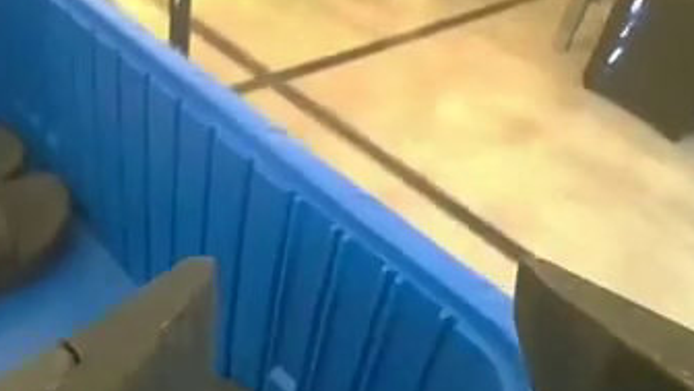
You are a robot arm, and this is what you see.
(1) Please determine how far apart the surface at (420, 13) and the surface at (651, 207) are.
A. 5.9 m B. 0.7 m C. 1.5 m D. 2.9 m
Solution: C
(2) Please determine how far apart the surface at (474, 139) and the surface at (581, 197) are.
A. 0.4 m B. 0.2 m
Solution: A
(3) Please determine how far apart the surface at (188, 87) and the surface at (641, 123) are.
A. 1.2 m B. 0.6 m C. 2.6 m D. 5.5 m
Solution: C
(4) Figure out whether the surface at (259, 346) or the surface at (474, 139) is nearer the camera.
A. the surface at (474, 139) B. the surface at (259, 346)
Solution: B
(5) When you look at this picture and think about how far things are from the camera, which would you say is nearer, the surface at (420, 13) or the surface at (641, 123)?
A. the surface at (420, 13) B. the surface at (641, 123)
Solution: B
